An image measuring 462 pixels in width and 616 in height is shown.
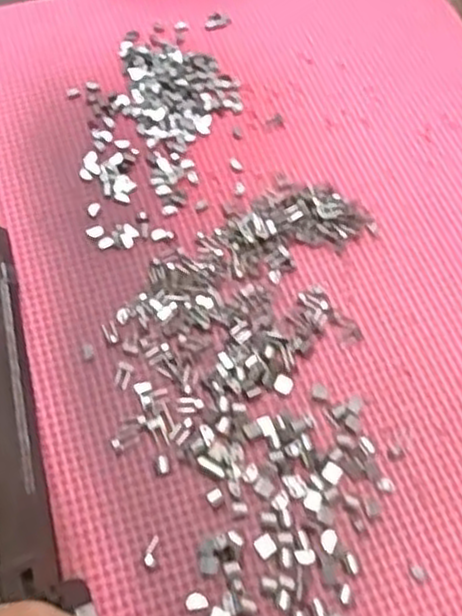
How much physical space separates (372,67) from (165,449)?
22.5cm

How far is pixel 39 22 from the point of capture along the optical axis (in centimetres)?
37.5

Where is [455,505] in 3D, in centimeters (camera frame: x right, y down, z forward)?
(8.0, 6.9, 30.2)

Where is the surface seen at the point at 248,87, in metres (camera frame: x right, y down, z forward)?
(0.009, -0.112, 0.367)

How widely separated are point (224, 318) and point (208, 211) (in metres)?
0.052

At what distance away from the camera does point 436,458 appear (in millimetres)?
307

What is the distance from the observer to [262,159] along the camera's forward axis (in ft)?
1.157

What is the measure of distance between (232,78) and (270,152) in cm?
4.6

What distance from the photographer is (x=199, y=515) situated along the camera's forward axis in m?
0.285

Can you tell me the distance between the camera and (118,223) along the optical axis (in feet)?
1.071

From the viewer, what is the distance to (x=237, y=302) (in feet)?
1.045

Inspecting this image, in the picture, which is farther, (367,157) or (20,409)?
(367,157)

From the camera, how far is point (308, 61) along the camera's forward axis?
382 mm

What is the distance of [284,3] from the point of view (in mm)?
396

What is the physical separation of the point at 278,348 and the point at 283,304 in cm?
2.0

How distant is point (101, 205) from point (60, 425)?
0.098 m

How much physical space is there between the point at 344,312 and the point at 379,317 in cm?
1.5

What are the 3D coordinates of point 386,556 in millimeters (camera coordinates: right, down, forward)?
(52, 84, 290)

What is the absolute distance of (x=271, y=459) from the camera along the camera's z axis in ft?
0.966

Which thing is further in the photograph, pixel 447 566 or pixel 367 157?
pixel 367 157
